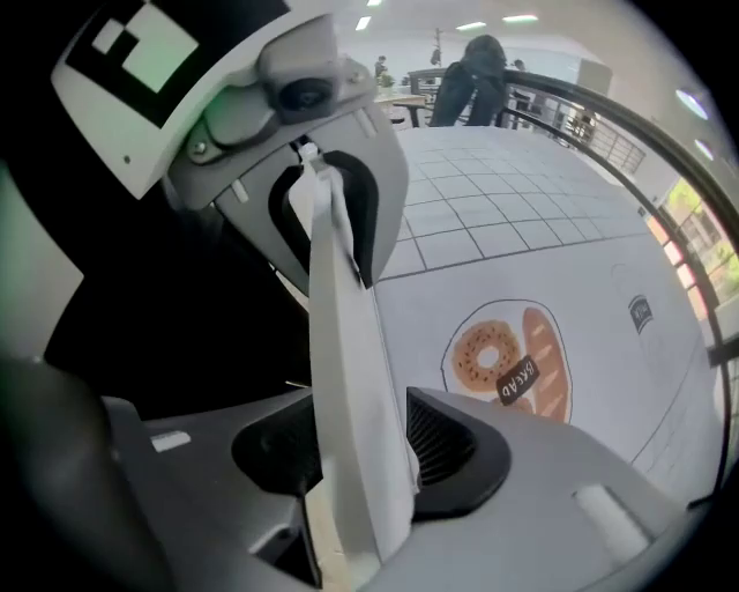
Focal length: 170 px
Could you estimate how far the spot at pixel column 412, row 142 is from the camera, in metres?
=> Depth: 0.356 m.
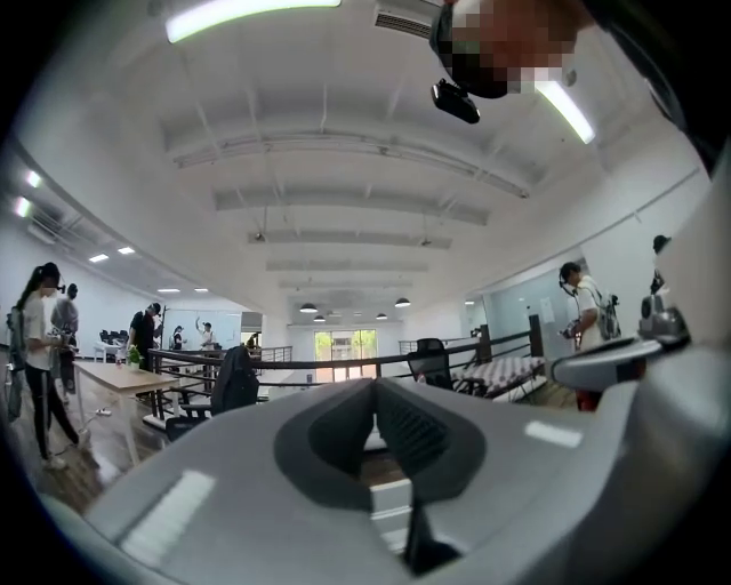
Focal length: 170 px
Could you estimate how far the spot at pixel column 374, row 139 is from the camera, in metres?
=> Depth: 1.570 m.
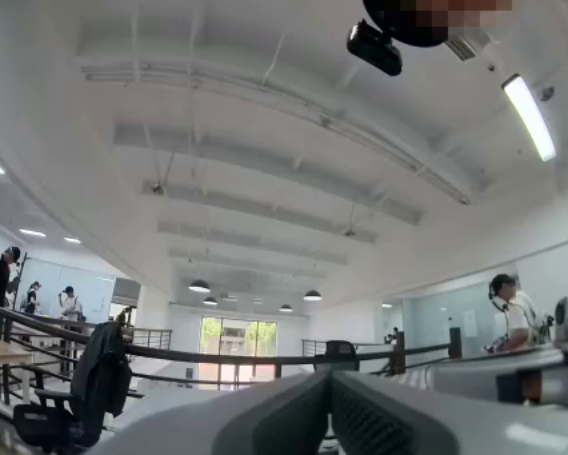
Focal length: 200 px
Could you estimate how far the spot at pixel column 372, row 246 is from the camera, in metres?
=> Depth: 4.760 m.
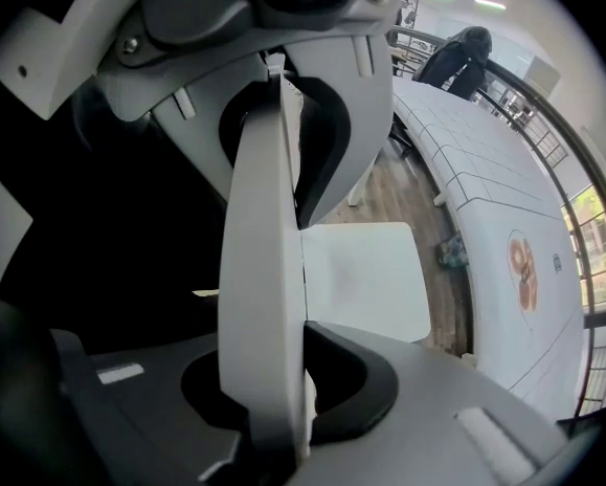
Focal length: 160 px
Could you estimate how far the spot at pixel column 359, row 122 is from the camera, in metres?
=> Depth: 0.054 m.
